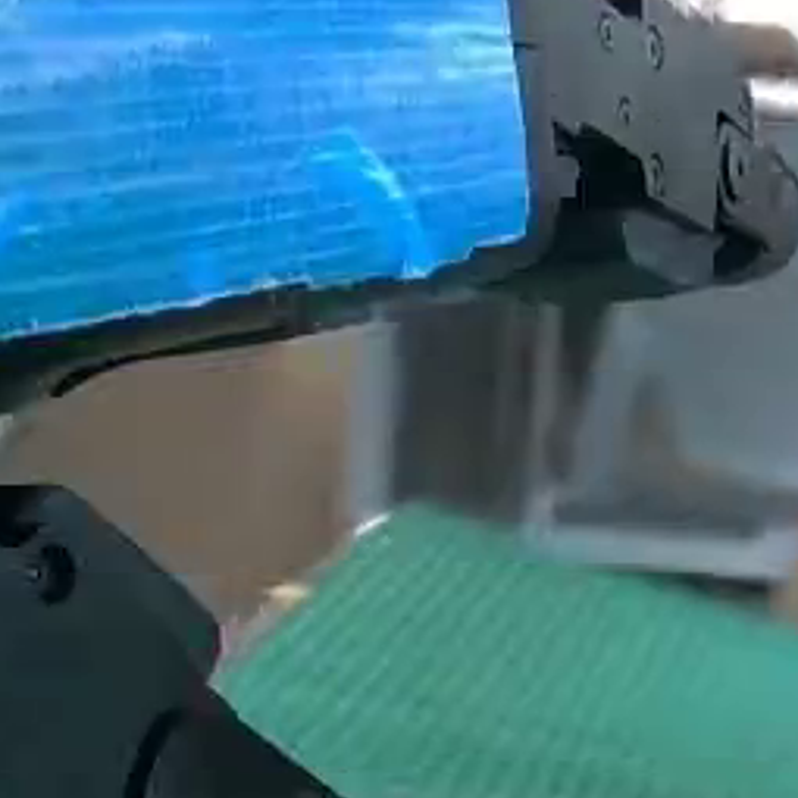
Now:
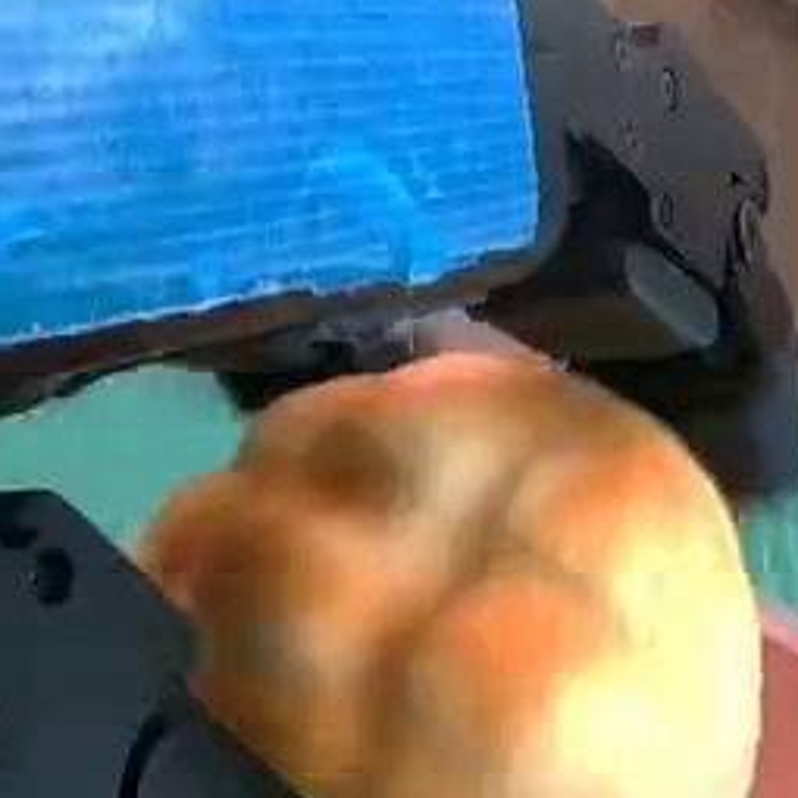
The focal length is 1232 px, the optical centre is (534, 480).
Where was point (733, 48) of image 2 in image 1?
out of view
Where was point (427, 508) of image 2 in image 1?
out of view
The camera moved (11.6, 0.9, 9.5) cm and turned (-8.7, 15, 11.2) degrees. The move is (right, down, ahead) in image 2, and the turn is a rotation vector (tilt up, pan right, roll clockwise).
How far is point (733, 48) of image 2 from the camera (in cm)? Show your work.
In image 1: out of view, so can't triangulate
Depth by eye: about 285.5 cm
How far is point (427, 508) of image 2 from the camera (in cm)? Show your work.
In image 1: out of view, so can't triangulate
Depth by eye: about 11.4 cm
